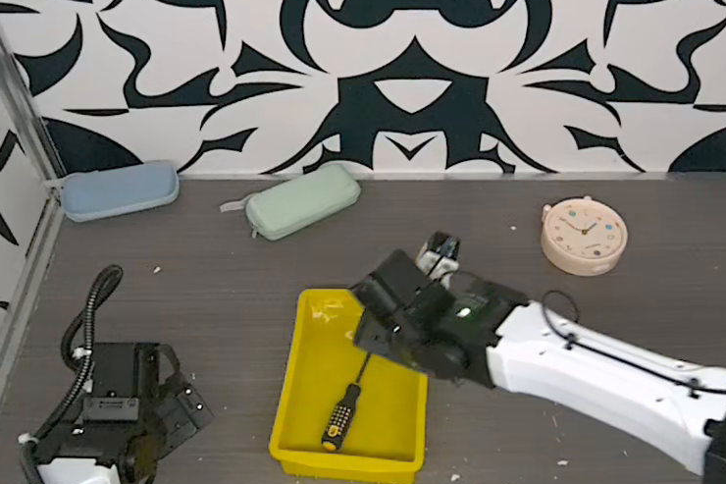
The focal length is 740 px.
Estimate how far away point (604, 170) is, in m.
1.28
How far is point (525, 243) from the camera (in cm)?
115.1
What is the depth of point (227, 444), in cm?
97.0
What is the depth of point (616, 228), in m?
1.14
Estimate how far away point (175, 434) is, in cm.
79.4
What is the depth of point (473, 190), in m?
1.23
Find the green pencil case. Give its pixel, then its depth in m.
(282, 210), 1.167 m
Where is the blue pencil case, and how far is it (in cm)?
(92, 195), 118.8 cm
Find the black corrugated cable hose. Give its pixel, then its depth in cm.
(28, 455), 59.4 cm
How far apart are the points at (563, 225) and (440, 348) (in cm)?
58.6
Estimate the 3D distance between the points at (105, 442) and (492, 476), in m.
0.49
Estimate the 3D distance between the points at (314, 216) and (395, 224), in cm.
13.0
